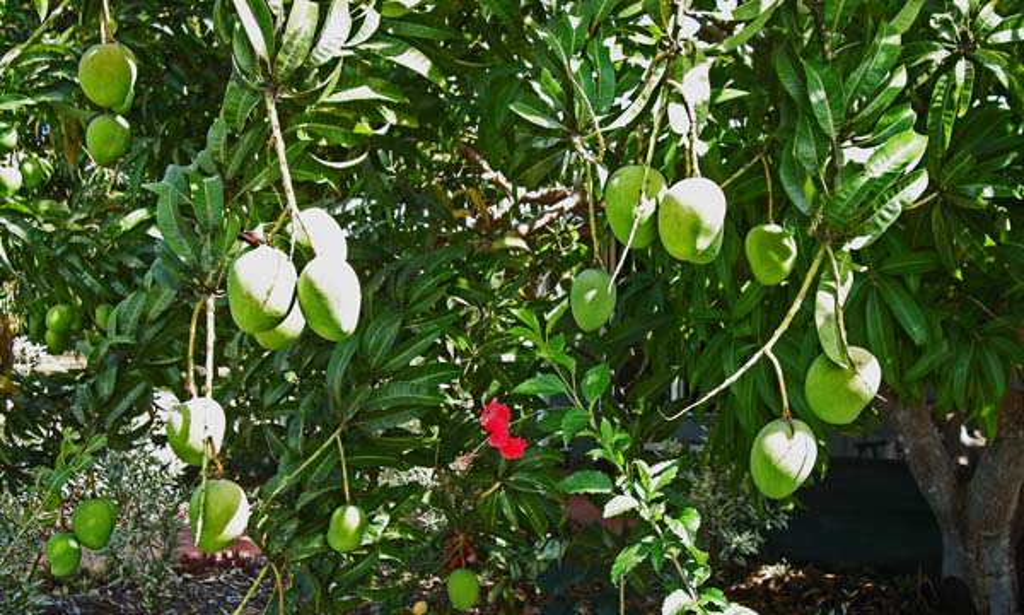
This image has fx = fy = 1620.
Operator: Compute the depth of the fruit stalk at pixel x=642, y=181 in camera coordinates. I need it in meters. Leave out the unit.
Robot: 1.90
Operator: How far is the green leaf at pixel x=830, y=306 from where the picture was taken in meters? Leave out the unit.
Robot: 1.78
Operator: nearer the camera? the small unripe fruit at pixel x=260, y=289 or point x=1023, y=139
Robot: small unripe fruit at pixel x=260, y=289
Operator: whether point x=960, y=356 is farther from the viewer than the twig at pixel x=767, y=344
Return a boolean.
Robot: true
